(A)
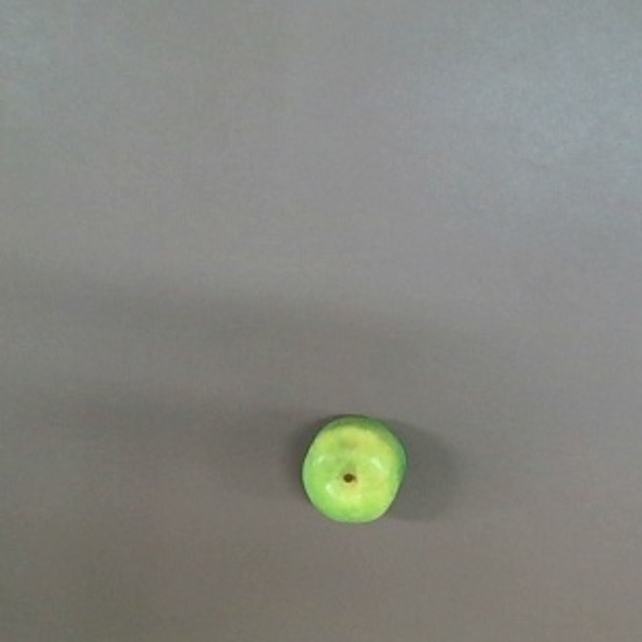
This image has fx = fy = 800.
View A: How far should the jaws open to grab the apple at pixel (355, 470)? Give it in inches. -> About 3 inches
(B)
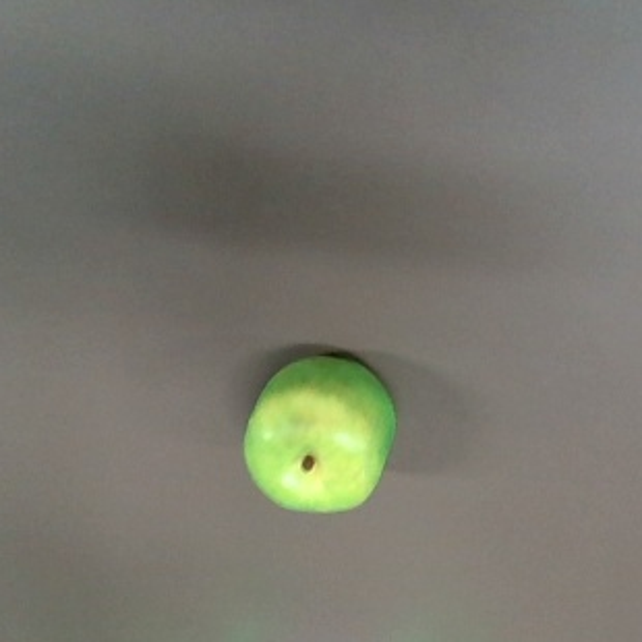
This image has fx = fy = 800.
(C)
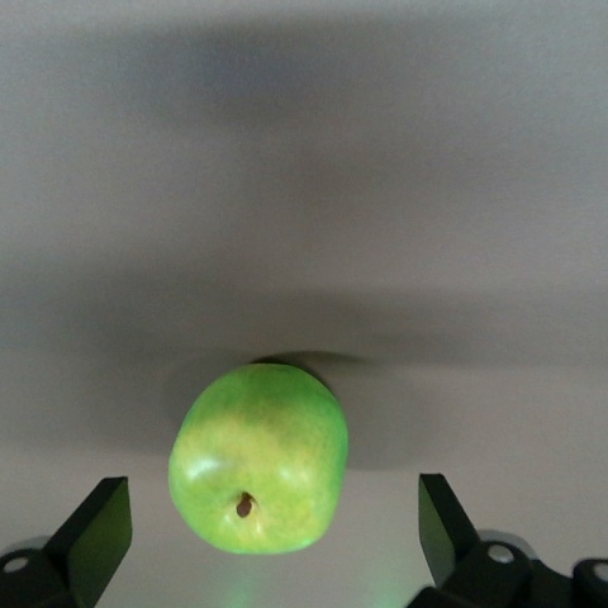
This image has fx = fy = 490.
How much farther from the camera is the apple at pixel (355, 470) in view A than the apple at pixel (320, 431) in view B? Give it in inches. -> 8 inches
